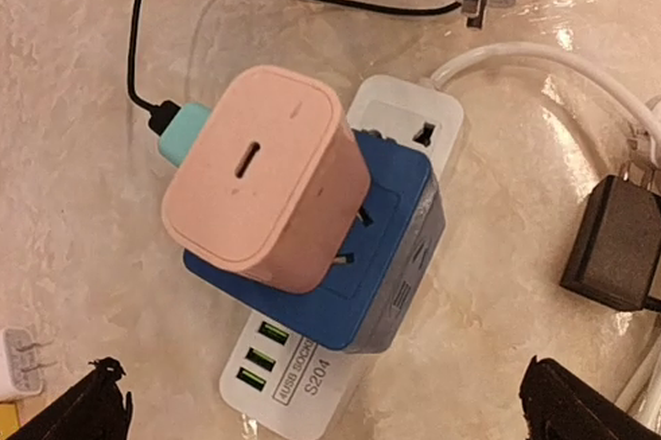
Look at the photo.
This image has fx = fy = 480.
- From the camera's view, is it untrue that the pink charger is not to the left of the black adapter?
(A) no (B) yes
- (B)
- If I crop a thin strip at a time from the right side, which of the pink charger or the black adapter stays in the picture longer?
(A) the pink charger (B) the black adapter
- (A)
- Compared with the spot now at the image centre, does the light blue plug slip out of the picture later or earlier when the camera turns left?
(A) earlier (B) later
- (B)
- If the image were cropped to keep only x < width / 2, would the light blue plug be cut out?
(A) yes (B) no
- (B)
